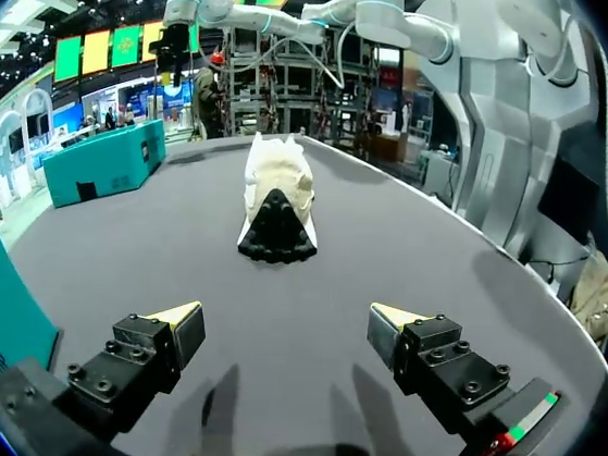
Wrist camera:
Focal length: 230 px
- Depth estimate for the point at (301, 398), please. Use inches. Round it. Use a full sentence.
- In this image, the depth of the point at (301, 398) is roughly 5 inches.
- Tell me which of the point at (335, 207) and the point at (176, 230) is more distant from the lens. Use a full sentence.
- When the point at (335, 207) and the point at (176, 230) are compared by camera distance, the farther is the point at (335, 207).
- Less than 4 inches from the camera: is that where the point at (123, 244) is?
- No
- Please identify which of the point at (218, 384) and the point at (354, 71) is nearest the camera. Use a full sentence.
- For the point at (218, 384) versus the point at (354, 71), closer to the camera is the point at (218, 384).
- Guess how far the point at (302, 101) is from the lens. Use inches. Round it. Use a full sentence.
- The distance between the lens and the point at (302, 101) is 94 inches.
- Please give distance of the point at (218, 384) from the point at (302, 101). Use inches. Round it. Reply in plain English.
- Straight-line distance, the point at (218, 384) to the point at (302, 101): 108 inches.
